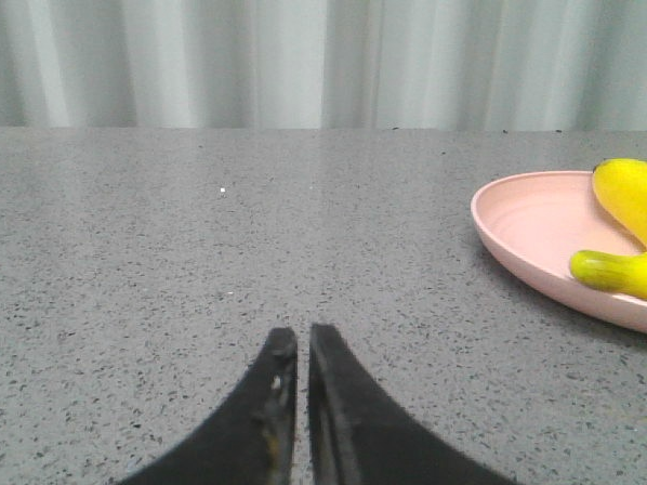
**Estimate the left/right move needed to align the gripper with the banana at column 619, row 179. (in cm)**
right: 21.5 cm

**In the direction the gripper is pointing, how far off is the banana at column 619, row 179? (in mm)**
248 mm

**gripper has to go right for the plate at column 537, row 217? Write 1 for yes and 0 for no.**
1

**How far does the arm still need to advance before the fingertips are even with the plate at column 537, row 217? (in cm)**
26.0 cm

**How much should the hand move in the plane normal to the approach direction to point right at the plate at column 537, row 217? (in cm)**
right: 17.0 cm, down: 4.7 cm

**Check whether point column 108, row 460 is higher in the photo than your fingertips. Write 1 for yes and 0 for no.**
0

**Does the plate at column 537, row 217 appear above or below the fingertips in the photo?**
above

